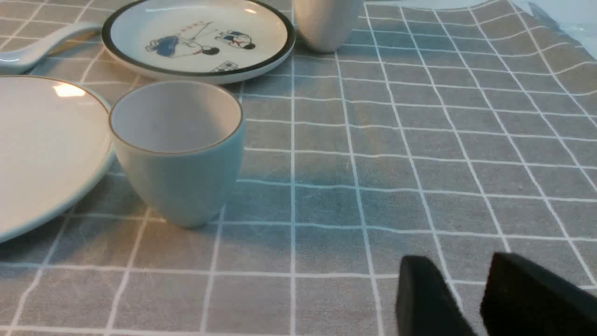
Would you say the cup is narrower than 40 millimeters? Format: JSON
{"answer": false}
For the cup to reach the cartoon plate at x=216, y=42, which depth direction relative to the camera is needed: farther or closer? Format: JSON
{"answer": "farther"}
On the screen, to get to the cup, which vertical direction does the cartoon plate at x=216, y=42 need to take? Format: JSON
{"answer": "down"}
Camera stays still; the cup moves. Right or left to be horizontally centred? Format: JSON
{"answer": "right"}
